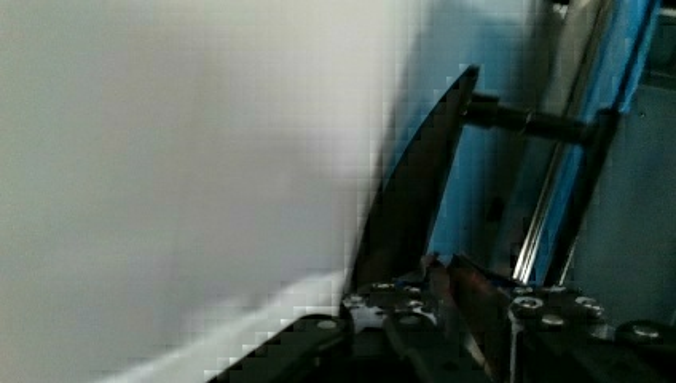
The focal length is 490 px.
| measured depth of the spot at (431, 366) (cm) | 8.2 |
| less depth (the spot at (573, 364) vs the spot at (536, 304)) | spot at (573, 364) |
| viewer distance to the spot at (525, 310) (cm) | 11.9 |
